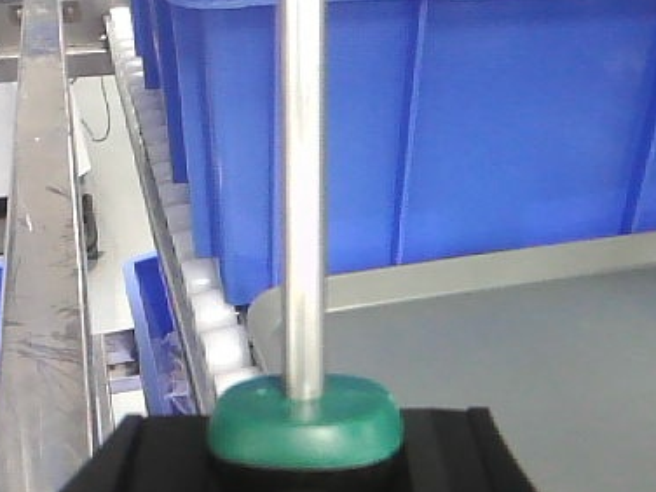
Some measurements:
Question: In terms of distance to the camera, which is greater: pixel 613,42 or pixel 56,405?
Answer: pixel 613,42

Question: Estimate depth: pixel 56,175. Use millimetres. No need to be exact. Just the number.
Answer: 530

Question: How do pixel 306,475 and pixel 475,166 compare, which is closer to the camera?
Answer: pixel 306,475

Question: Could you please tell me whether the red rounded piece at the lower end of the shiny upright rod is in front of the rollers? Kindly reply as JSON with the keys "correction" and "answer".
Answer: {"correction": "The rounded piece at the lower end of the rod is green, not red.", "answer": "Yes, it is in front of the rollers."}

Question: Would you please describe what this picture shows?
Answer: The picture shows a shiny metal rod ending in a green rounded piece in the foreground, with large blue plastic bins, a grey surface with a raised rim, a row of white rollers and a scuffed metal beam behind it.

